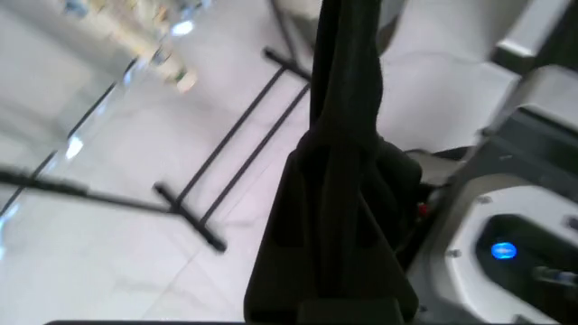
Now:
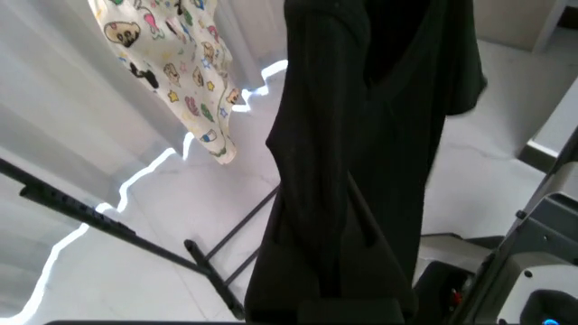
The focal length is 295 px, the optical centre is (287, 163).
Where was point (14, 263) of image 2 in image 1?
out of view
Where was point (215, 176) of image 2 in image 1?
[174, 112]
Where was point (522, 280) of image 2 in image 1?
[480, 206]
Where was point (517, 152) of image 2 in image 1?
[490, 53]
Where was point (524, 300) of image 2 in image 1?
[479, 226]
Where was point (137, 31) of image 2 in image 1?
out of view
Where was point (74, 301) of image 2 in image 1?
[54, 255]
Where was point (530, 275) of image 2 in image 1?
[489, 200]
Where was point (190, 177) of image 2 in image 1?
[147, 116]
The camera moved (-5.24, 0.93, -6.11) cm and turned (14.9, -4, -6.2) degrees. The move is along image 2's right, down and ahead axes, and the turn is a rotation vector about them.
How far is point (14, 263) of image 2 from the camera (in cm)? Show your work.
In image 1: out of view, so can't triangulate
Depth by eye ≈ 117.1 cm
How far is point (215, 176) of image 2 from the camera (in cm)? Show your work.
In image 1: (174, 112)
Lens distortion: small
With the camera's turn undone = (174, 112) rotated by (-14.9, 4, 6.2) degrees = (200, 179)
Shift in x = 200 - 215 = -15 px
Pixels from centre = 200 - 287 = -87 px
Depth = (focal length × move right - pixels from centre × move ahead) / shift = (295 × (-5.24) - (-87) × (-6.11)) / (-15) = (-1545.8 - 531.57) / (-15) = -2077.37 / (-15) = 138.5 cm
